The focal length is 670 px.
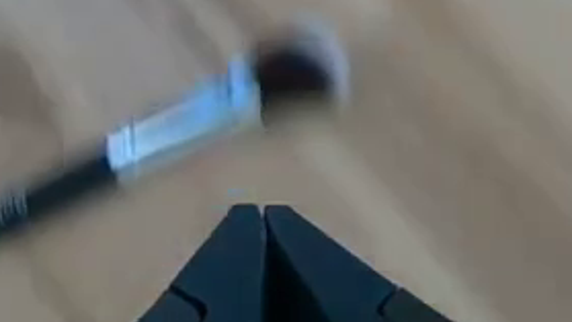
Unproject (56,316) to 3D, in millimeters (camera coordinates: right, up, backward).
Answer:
(-66, -45, -186)

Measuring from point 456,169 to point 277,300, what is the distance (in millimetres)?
119

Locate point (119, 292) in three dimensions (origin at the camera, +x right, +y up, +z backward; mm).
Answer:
(-48, -37, -188)

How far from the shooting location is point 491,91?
20.0 centimetres

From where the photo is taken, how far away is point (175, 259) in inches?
7.47

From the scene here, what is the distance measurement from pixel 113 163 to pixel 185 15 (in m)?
0.051

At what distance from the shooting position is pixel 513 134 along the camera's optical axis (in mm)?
198

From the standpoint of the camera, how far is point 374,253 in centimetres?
19.2

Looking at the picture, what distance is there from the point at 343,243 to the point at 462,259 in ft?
0.107

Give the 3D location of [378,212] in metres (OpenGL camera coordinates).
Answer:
(0.025, -0.014, -0.193)

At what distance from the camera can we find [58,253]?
18.9cm

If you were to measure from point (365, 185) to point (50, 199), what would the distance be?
0.091 metres

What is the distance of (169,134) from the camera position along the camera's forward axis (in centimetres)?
19.1

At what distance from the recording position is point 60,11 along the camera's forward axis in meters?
0.201

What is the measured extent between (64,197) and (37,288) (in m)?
0.027

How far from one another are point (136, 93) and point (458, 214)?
0.100 meters

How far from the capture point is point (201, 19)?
201mm

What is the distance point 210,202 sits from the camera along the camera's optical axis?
19.3 cm
